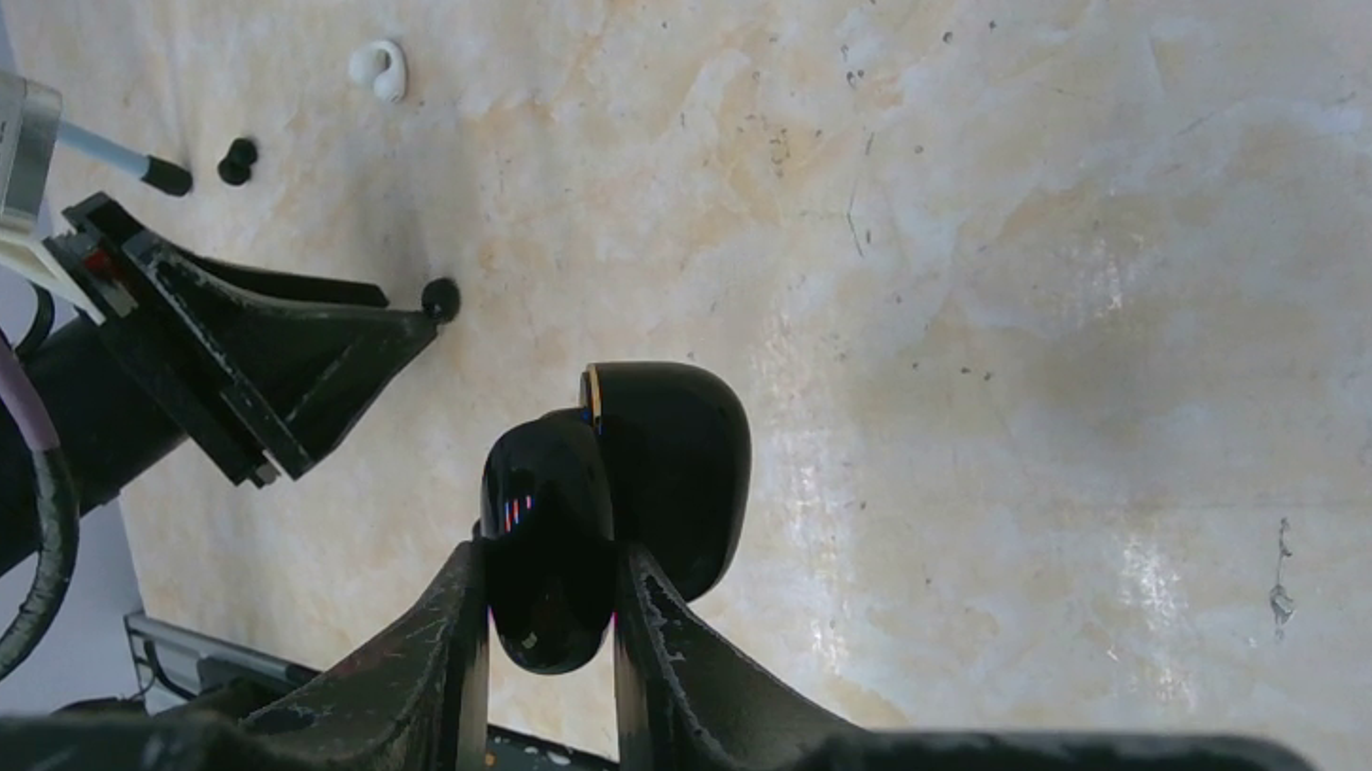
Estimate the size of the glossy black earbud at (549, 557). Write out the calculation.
Actual size ≈ 4.2 cm
Opposite edges: (532, 422), (565, 671)
Size in pixels = √((565 − 532)² + (671 − 422)²) = 251 px
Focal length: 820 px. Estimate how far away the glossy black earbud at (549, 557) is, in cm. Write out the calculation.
Distance = focal length × actual size / size in pixels = 820 × 4.2 / 251 = 13.7 cm
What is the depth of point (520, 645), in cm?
13.4
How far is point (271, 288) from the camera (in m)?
0.34
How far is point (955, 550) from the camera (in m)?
0.22
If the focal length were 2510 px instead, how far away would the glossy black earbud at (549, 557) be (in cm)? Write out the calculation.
Distance = focal length × actual size / size in pixels = 2510 × 4.2 / 251 = 42.0 cm
